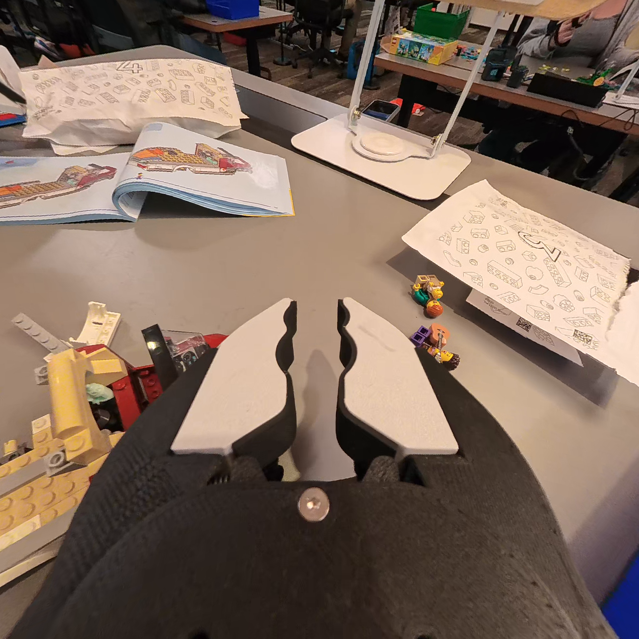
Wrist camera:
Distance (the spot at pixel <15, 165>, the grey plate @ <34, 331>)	27.8cm
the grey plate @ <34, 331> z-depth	17.9cm
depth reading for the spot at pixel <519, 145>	187.0cm
